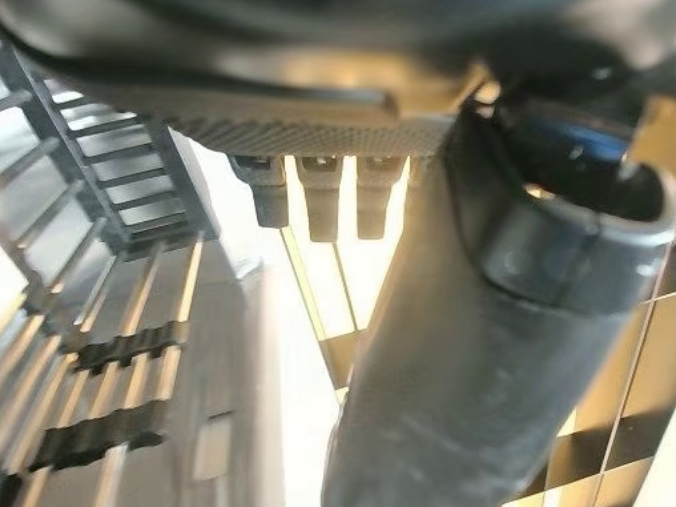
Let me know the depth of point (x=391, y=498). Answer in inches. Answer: 2.9 in
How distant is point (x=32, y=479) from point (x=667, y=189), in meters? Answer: 0.287 m
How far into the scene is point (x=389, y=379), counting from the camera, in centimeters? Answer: 6.8 cm
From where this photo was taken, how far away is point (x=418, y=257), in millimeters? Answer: 60 mm
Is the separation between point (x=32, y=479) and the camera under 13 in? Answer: Yes
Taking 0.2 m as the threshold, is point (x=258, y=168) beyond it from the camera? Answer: No
